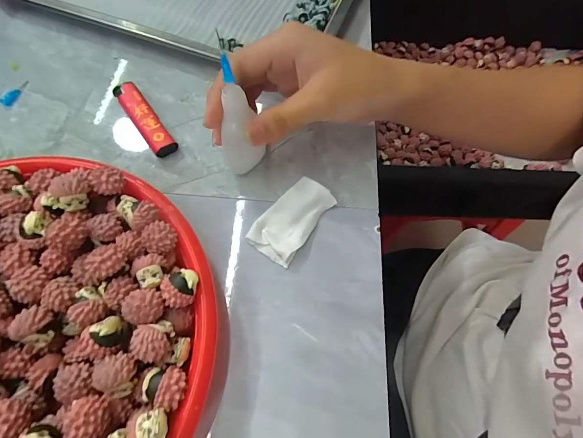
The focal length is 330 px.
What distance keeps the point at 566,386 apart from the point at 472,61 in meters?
0.664

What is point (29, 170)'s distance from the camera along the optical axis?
0.222 meters

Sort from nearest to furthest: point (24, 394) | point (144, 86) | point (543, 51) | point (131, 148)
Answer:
point (24, 394) → point (131, 148) → point (144, 86) → point (543, 51)

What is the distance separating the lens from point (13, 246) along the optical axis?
191 millimetres

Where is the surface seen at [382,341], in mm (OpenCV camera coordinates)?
(56, 76, 206)

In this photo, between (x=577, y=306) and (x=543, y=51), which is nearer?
(x=577, y=306)

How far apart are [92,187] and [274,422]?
6.81 inches

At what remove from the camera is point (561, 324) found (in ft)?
0.626

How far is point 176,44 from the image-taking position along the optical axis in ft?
0.945

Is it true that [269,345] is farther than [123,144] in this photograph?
No

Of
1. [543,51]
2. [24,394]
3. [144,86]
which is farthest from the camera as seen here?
[543,51]

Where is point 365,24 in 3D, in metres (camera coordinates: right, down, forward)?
(0.075, -0.198, 0.340)

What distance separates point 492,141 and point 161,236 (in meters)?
0.282

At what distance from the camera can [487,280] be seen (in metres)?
0.338

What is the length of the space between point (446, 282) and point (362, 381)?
19.5 cm

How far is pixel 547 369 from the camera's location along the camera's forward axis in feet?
0.632

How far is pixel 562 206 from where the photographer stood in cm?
27.3

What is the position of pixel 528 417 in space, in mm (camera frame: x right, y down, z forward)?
(140, 117, 197)

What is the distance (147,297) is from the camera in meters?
0.175

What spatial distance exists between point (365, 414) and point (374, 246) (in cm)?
10.3

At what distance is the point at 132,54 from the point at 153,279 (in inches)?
9.01

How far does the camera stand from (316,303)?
21.6cm
